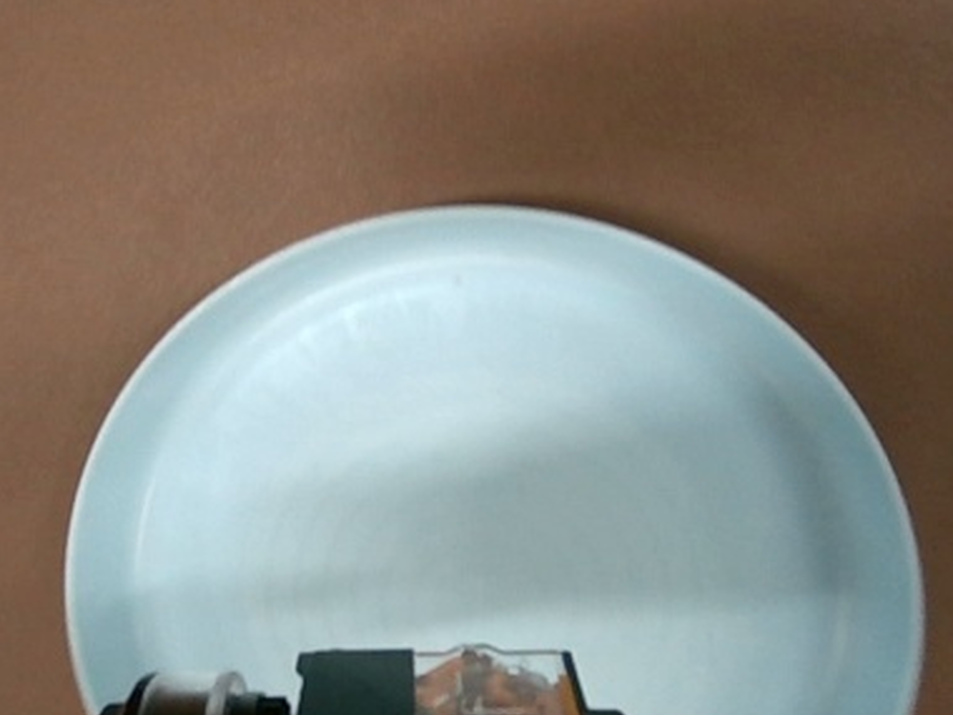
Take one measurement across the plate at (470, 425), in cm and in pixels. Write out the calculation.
Actual span ≈ 17.3 cm
Opposite edges: (112, 412), (920, 601)
Span in pixels = √((920 − 112)² + (601 − 412)²) = 830 px
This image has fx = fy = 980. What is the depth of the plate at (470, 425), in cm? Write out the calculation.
Distance from the camera = focal length × actual span ÷ span in pixels = 980 × 17.3 ÷ 830 = 20.4 cm
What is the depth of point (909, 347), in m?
0.204
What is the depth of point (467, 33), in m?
0.198
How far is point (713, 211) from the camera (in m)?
0.202
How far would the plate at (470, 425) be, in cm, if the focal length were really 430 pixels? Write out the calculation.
Distance from the camera = focal length × actual span ÷ span in pixels = 430 × 17.3 ÷ 830 = 9.0 cm
